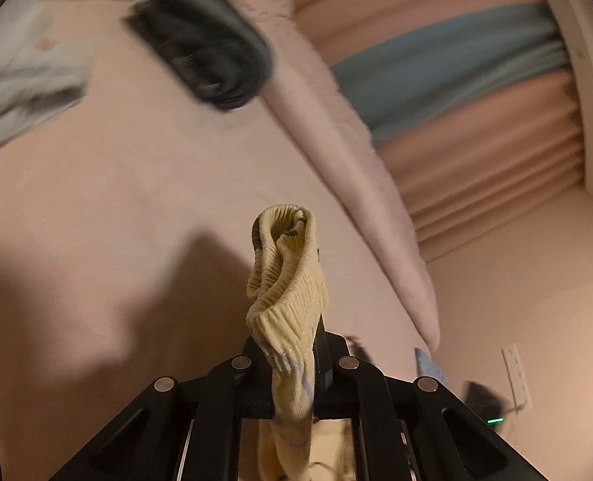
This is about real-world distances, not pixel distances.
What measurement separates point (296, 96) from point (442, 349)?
1.493m

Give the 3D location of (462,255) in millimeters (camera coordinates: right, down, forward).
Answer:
(1193, 102, 1560)

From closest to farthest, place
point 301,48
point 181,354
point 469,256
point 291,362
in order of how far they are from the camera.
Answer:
point 291,362
point 181,354
point 301,48
point 469,256

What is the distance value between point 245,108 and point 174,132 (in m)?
0.204

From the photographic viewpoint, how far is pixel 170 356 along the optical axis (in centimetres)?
13.2

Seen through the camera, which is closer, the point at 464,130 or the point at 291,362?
the point at 291,362

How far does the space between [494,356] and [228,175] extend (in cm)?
153.9

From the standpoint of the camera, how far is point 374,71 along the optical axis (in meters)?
1.038

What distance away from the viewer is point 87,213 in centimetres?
11.8

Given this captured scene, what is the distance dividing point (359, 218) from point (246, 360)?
0.560 metres

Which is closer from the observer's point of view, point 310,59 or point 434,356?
point 310,59

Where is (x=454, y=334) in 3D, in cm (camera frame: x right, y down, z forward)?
(94.2, 56.2, 124.7)

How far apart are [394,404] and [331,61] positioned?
4.456 feet

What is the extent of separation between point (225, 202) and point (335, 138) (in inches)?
14.35

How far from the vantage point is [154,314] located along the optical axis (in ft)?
0.446

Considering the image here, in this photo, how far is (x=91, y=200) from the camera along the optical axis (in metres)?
0.122

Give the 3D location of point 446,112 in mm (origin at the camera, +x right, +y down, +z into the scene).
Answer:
(809, -699, 1092)

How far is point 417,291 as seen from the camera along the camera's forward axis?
2.562 feet

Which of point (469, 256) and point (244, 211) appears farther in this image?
point (469, 256)

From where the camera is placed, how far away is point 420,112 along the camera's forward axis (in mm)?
1047

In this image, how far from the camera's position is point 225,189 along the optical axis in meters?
0.254

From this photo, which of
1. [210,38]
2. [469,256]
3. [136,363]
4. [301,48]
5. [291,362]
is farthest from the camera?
[469,256]

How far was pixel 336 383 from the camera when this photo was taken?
0.229 ft
